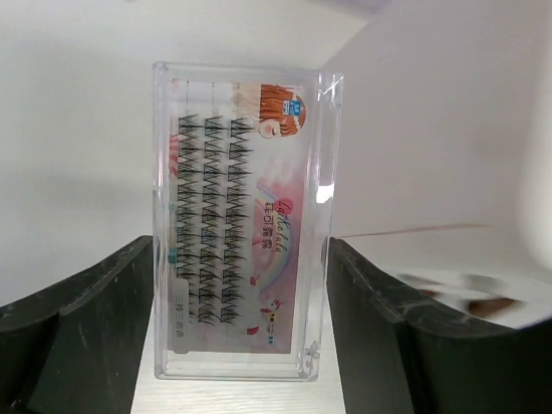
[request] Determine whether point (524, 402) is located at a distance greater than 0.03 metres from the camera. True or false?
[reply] true
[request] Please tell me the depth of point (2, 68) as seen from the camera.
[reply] 0.311 metres
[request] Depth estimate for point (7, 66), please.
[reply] 0.312 metres
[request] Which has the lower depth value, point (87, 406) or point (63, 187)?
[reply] point (87, 406)
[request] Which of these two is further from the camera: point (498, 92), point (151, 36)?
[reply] point (151, 36)
